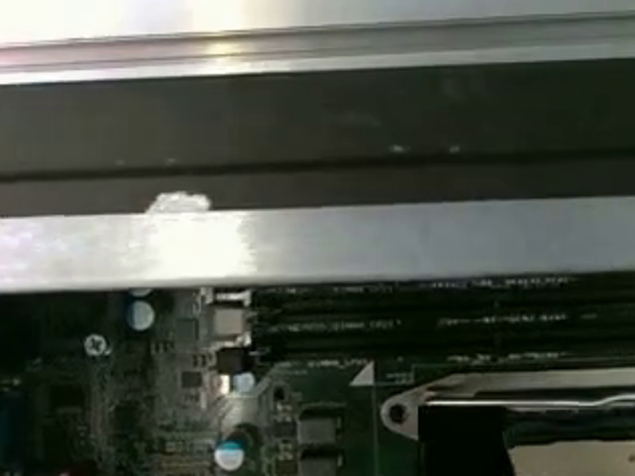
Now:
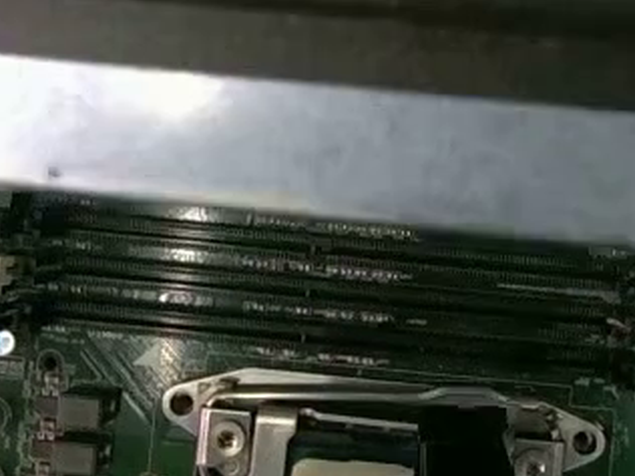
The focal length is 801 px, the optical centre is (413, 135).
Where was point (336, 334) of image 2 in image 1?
[522, 336]
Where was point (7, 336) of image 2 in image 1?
[248, 376]
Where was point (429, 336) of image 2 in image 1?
[601, 326]
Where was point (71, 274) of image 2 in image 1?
[288, 315]
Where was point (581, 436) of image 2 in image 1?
out of view
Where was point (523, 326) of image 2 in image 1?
out of view
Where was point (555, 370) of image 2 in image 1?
out of view
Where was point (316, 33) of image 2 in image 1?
out of view
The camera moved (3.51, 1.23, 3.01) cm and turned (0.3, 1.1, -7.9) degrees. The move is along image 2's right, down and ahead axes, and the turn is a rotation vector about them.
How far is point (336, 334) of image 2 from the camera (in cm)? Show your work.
Same point in image 1: (522, 336)
Lens distortion: small
With the camera's turn undone = (522, 336) rotated by (-0.3, -1.1, 7.9) degrees = (478, 352)
Disparity in x = 478 - 336 = 142 px
Pixels from centre = 478 - 413 = 65 px
Depth = (focal length · move right - pixels from centre · move ahead) / disparity = (801 · 3.51 - 65 · 3.01) / 142 = (2811.51 - 195.65) / 142 = 2615.86 / 142 = 18.4 cm
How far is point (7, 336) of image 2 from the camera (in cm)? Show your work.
Same point in image 1: (248, 376)
Lens distortion: small
With the camera's turn undone = (248, 376) rotated by (-0.3, -1.1, 7.9) degrees = (200, 355)
Disparity in x = 200 - 7 = 193 px
Pixels from centre = 200 - 413 = -213 px
Depth = (focal length · move right - pixels from centre · move ahead) / disparity = (801 · 3.51 - (-213) · 3.01) / 193 = (2811.51 - (-641.13)) / 193 = 3452.64 / 193 = 17.9 cm
